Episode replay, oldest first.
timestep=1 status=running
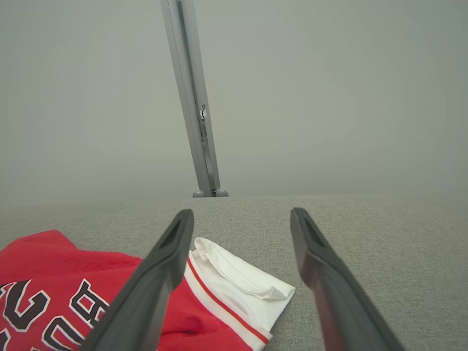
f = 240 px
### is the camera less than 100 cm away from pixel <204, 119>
yes

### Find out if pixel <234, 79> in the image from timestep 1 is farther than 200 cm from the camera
no

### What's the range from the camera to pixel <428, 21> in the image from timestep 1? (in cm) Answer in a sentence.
Pixel <428, 21> in the image from timestep 1 has a depth from the camera of 52.1 cm.

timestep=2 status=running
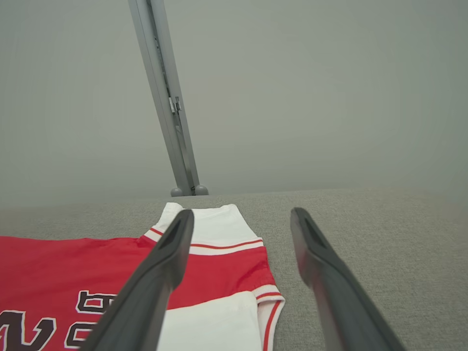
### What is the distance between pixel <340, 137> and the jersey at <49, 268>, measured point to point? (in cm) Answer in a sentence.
Going straight from pixel <340, 137> to the jersey at <49, 268> covers 66.1 cm.

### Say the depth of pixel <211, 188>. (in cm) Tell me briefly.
Pixel <211, 188> sits 76.7 cm from the camera.

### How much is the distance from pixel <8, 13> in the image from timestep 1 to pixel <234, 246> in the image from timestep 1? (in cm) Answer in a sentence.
Pixel <8, 13> in the image from timestep 1 and pixel <234, 246> in the image from timestep 1 sit about 87.9 cm from each other.

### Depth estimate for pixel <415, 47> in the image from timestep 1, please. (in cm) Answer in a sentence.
The camera sees pixel <415, 47> in the image from timestep 1 at a depth of 54.5 cm.

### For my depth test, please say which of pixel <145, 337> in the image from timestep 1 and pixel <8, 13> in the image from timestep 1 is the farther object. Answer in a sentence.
Of pixel <145, 337> in the image from timestep 1 and pixel <8, 13> in the image from timestep 1, the one with the larger depth is pixel <8, 13> in the image from timestep 1.

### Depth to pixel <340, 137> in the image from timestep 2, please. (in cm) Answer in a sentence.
Relative to the camera, pixel <340, 137> in the image from timestep 2 sits at a depth of 64.6 cm.

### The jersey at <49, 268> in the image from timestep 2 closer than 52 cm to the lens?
yes

